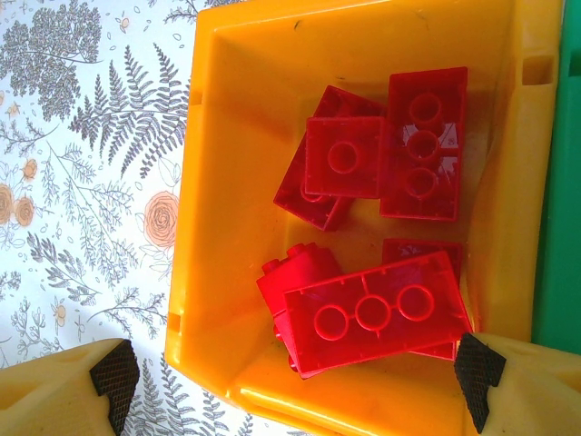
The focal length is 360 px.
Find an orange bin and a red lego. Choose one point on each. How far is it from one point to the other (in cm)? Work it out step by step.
Orange bin: at (269, 54), depth ≈ 14.4 cm
Red lego: at (422, 147), depth ≈ 14.8 cm
Difference in the image plane ≈ 7.4 cm
Depth difference = 14.8 − 14.4 = 0.4 cm
Distance = √(difference in the image plane² + depth difference²) = √(7.4² + 0.4²) = 7.4 cm
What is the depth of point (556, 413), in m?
0.061
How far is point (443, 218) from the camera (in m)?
0.144
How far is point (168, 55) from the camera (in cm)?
25.2
